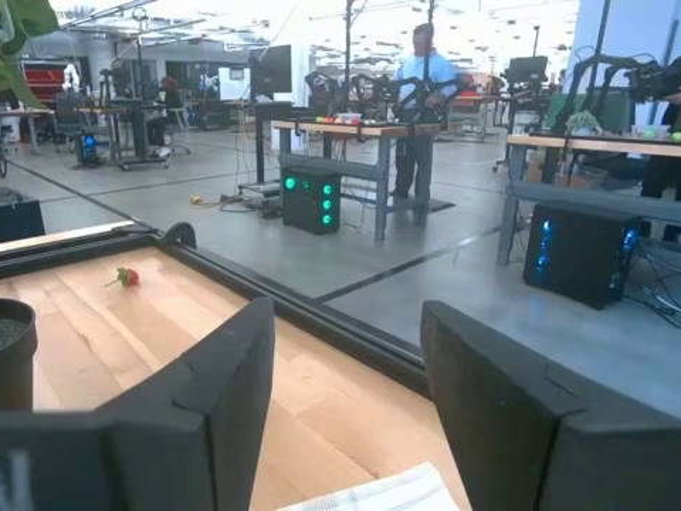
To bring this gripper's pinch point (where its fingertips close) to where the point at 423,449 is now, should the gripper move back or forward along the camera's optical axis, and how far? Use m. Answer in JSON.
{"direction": "forward", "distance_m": 0.254}

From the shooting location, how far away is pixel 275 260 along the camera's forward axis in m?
2.758

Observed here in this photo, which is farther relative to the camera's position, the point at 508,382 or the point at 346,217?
the point at 346,217

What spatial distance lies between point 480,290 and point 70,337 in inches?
87.16

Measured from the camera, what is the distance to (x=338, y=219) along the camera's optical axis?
3.359m

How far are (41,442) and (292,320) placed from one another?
51.9 centimetres

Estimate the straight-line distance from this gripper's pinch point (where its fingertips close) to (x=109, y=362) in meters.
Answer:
0.434

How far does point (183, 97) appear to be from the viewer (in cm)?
462.9

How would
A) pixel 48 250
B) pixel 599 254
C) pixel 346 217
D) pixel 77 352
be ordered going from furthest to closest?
pixel 346 217, pixel 599 254, pixel 48 250, pixel 77 352

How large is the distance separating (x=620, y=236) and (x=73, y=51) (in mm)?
4959

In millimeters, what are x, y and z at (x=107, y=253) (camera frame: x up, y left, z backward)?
(4, 393, -737)

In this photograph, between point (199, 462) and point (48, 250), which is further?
point (48, 250)

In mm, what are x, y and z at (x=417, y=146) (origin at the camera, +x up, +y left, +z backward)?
(811, -568, -3464)

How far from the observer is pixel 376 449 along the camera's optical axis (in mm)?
361

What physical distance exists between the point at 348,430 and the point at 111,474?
371mm

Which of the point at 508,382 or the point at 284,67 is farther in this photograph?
the point at 284,67

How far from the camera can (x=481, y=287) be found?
2.477 m

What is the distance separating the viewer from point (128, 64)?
441.5cm

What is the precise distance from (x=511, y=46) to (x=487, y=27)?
0.945 feet

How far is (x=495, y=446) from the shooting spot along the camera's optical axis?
0.248 feet

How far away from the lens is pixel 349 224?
3.444m

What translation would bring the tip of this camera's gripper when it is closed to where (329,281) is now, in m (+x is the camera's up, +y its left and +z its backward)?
(-0.124, 0.065, -2.385)

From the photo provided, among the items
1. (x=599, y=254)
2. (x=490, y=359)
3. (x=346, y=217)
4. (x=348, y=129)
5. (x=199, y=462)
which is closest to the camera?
(x=199, y=462)

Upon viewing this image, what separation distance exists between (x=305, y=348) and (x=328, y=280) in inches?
79.48

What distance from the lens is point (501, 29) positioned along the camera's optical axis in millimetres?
4414

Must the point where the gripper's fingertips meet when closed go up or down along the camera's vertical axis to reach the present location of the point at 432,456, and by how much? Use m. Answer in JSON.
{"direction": "down", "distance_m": 0.136}

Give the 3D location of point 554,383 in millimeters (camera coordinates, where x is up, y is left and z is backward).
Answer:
(-19, -31, -69)
